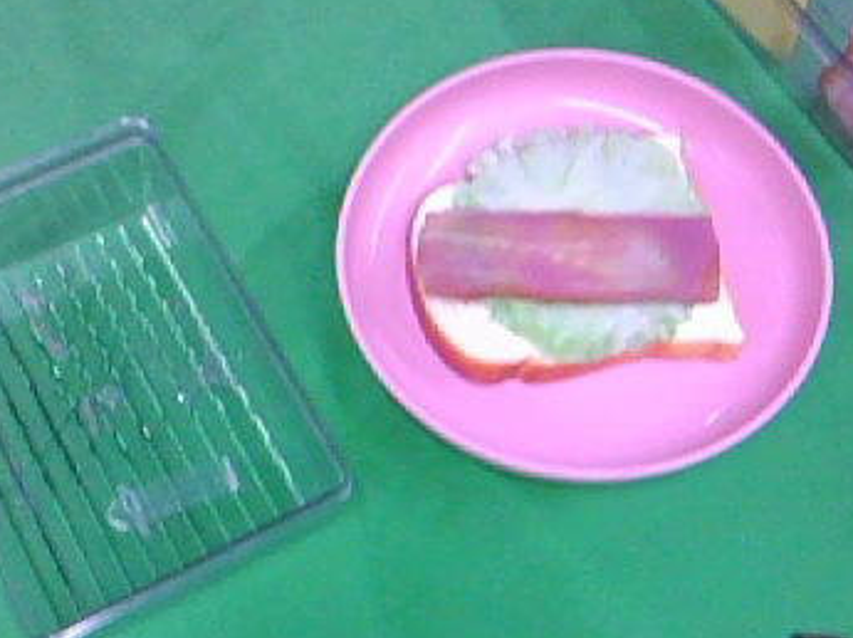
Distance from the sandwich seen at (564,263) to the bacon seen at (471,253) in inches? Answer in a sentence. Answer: The straight-line distance between the bacon seen at (471,253) and the sandwich seen at (564,263) is 1.6 in.
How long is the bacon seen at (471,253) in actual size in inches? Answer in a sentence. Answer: Judging from the image, the bacon seen at (471,253) is about 5.0 in long.
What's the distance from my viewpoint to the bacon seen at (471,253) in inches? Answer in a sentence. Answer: The bacon seen at (471,253) appears at a camera distance of 20.5 in.
